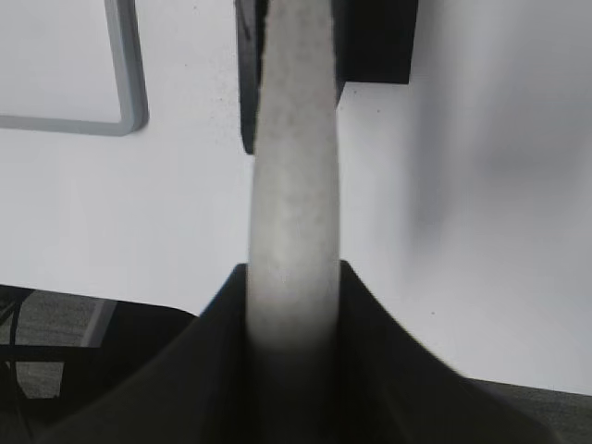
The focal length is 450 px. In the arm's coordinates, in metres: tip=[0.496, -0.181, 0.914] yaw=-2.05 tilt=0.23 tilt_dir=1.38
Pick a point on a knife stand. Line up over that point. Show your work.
Knife stand: at (375, 42)
Spot straight below the gripper: (293, 300)
Offset right in the image ~ 0.012 m
Offset up in the image ~ 0.047 m
Image right, in the arm's axes = (cos(yaw), sin(yaw)) = (cos(-2.05), sin(-2.05)) = (-0.461, -0.887)
Image up, in the arm's axes = (-sin(yaw), cos(yaw)) = (0.887, -0.461)
Move = offset right * image right + offset up * image up = 0.012 * (-0.461, -0.887) + 0.047 * (0.887, -0.461) = (0.036, -0.032) m
Goal = tip + move = (0.496, -0.181) + (0.036, -0.032) = (0.532, -0.213) m
Length of the move = sqrt(0.036**2 + (-0.032)**2) = 0.048 m
Lined up already (within 0.02 m)? 0.048 >= 0.02, so no
